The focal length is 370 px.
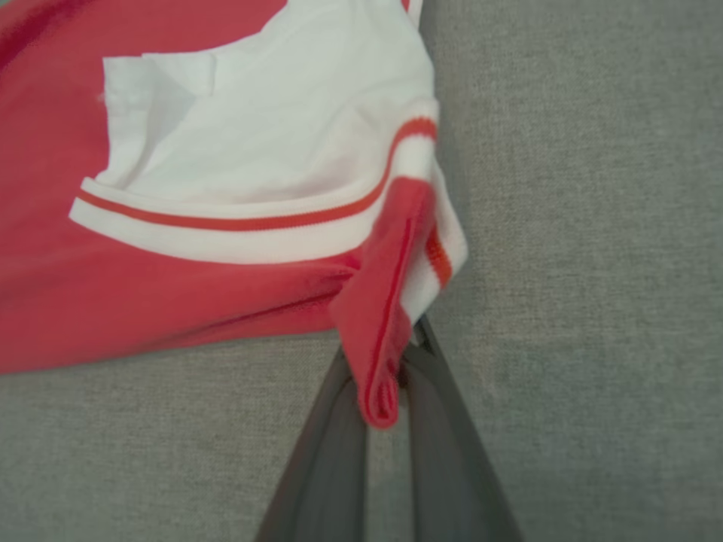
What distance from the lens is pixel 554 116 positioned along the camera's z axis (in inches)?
4.84

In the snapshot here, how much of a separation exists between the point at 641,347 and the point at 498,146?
0.08m

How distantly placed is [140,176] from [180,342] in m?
0.07

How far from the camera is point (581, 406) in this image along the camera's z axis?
10.2 cm

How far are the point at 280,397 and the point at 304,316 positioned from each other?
2.8 centimetres

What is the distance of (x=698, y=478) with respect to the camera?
0.09 meters

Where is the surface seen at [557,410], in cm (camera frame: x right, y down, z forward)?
(5.6, 4.0, 10.3)

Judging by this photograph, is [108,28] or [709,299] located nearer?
[709,299]

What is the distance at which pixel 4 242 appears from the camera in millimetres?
162

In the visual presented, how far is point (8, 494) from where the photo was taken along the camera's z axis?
14.4 cm

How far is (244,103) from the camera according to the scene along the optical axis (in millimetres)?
143

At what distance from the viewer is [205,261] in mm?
127

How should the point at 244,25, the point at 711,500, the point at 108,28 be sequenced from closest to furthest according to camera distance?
the point at 711,500, the point at 244,25, the point at 108,28

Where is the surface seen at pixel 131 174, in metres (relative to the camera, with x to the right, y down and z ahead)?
(-0.088, -0.037, 0.142)

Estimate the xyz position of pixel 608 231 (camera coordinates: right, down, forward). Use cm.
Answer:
(7.6, -1.2, 11.0)

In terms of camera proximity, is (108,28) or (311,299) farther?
(108,28)

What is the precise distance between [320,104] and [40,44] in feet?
0.61

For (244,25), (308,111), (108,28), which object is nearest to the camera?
(308,111)

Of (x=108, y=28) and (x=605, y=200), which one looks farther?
(x=108, y=28)

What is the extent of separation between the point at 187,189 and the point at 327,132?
0.180 feet

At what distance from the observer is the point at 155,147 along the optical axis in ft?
0.48

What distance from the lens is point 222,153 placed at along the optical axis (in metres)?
0.14

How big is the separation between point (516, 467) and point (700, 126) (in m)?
0.12
